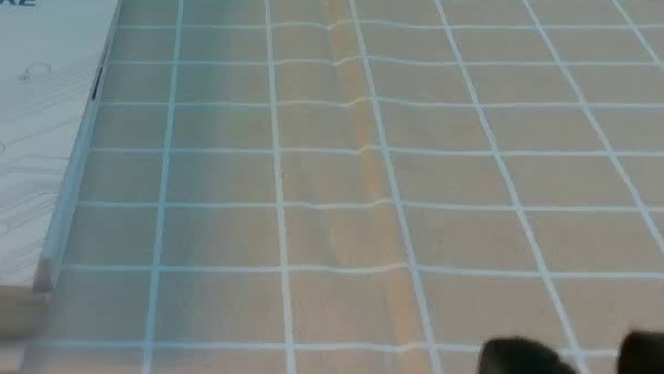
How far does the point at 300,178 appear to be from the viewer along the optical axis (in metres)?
0.384

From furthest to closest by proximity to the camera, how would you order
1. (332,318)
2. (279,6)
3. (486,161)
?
(279,6)
(486,161)
(332,318)

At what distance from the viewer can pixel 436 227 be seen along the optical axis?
1.202 ft

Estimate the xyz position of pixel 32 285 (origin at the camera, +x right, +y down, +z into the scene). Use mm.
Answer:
(-82, 27, 274)

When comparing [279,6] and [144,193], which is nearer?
[144,193]

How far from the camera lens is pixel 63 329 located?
0.311m

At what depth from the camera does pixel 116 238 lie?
349 mm

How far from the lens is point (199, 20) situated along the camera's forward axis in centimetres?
48.6

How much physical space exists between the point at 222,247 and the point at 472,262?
8.5cm

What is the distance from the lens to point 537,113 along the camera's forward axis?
0.431 meters

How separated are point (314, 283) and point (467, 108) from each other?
0.130 metres

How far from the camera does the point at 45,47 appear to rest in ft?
1.240

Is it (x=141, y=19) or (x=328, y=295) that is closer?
(x=328, y=295)

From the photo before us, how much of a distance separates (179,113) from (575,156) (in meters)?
0.158

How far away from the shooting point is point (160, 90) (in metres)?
0.431

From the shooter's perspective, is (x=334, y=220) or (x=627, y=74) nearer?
(x=334, y=220)

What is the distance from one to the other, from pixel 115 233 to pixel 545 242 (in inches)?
5.87

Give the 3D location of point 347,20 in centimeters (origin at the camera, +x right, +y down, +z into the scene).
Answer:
(0.7, -8.0, 48.5)

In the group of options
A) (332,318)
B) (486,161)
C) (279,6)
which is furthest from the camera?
(279,6)

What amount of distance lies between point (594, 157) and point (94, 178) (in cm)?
19.2

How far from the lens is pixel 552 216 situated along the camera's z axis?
375 millimetres

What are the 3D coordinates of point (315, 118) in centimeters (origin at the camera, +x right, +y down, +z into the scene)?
(-0.7, -2.8, 41.8)

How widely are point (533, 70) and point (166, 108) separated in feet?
0.537
